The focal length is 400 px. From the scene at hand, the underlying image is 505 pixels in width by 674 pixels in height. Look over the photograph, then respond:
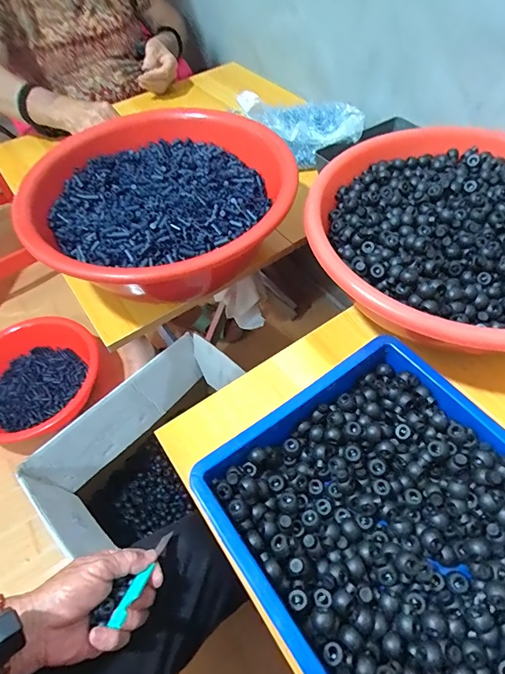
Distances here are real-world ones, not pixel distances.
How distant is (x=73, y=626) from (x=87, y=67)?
1.065 m

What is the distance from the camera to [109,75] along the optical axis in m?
0.921

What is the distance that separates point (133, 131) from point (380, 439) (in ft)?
1.912

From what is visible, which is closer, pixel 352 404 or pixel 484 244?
pixel 352 404

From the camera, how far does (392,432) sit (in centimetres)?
38.9

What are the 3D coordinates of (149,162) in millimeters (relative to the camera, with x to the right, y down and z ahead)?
(-153, -259, 600)

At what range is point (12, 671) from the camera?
1.133 ft

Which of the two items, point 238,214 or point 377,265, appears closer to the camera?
point 377,265

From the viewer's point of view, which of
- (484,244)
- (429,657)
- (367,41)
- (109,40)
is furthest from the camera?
(109,40)

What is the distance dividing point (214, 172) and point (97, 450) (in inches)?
21.17

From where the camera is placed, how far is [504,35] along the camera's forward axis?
0.505m

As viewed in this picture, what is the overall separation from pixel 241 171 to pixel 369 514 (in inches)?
18.44

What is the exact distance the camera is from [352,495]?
0.370 meters

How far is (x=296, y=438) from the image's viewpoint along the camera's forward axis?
397 millimetres

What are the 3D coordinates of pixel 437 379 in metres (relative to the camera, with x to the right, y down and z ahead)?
(0.195, 0.045, 0.427)

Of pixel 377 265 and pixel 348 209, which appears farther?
pixel 348 209

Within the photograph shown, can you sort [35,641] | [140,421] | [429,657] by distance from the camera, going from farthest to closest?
1. [140,421]
2. [35,641]
3. [429,657]

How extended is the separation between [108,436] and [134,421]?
5.4 cm

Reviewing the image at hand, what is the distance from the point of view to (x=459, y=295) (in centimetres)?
40.9

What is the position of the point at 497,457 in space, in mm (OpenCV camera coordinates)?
(211, 104, 348)

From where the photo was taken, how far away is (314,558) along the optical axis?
0.334 metres

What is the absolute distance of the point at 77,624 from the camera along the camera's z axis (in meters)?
0.372

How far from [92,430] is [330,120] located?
708 millimetres
